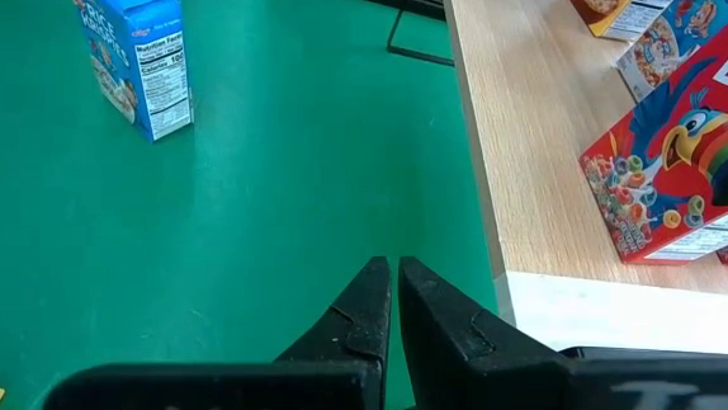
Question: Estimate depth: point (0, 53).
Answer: About 351 mm from the camera.

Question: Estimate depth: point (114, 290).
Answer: About 279 mm from the camera.

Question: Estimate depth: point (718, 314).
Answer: About 218 mm from the camera.

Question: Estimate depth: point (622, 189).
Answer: About 222 mm from the camera.

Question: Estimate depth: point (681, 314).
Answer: About 211 mm from the camera.

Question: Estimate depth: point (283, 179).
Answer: About 364 mm from the camera.

